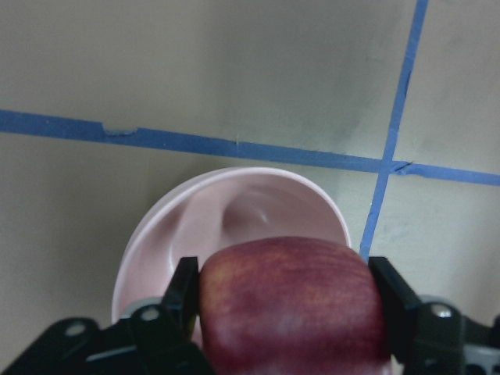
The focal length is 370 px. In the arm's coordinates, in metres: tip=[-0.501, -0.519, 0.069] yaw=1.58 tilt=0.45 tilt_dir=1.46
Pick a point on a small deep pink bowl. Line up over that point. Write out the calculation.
Small deep pink bowl: at (226, 207)
Spot straight below the gripper: (282, 274)
Offset right in the picture ≈ 0.000 m
Offset up in the picture ≈ 0.010 m
Picture right, in the arm's axes = (cos(yaw), sin(yaw)) = (cos(1.58), sin(1.58)) = (-0.009, 1.000)
Picture up, in the arm's axes = (-sin(yaw), cos(yaw)) = (-1.000, -0.009)
Move = offset right · picture right + offset up · picture up = 0.000 · (-0.009, 1.000) + 0.010 · (-1.000, -0.009) = (-0.010, 0.000) m
New position = tip + move = (-0.501, -0.519) + (-0.010, 0.000) = (-0.511, -0.519) m
Distance to move = √((-0.010)² + 0.000²) = 0.010 m
Lined up before the move (within 0.02 m)? 0.010 < 0.02, so yes
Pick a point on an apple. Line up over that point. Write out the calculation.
Apple: at (291, 305)
Spot straight below the gripper: (282, 274)
Offset right in the picture ≈ -0.017 m, after correcting for the viewing angle (in raw pixels, the point is right of the landing spot)
Offset up in the picture ≈ 0.010 m, after correcting for the viewing angle (in raw pixels, the point is below the landing spot)
Picture right, in the arm's axes = (cos(yaw), sin(yaw)) = (cos(1.58), sin(1.58)) = (-0.009, 1.000)
Picture up, in the arm's axes = (-sin(yaw), cos(yaw)) = (-1.000, -0.009)
Move = offset right · picture right + offset up · picture up = -0.017 · (-0.009, 1.000) + 0.010 · (-1.000, -0.009) = (-0.010, -0.017) m
New position = tip + move = (-0.501, -0.519) + (-0.010, -0.017) = (-0.511, -0.536) m
Distance to move = √((-0.010)² + (-0.017)²) = 0.01972 m
Lined up before the move (within 0.02 m)? 0.01972 < 0.02, so yes
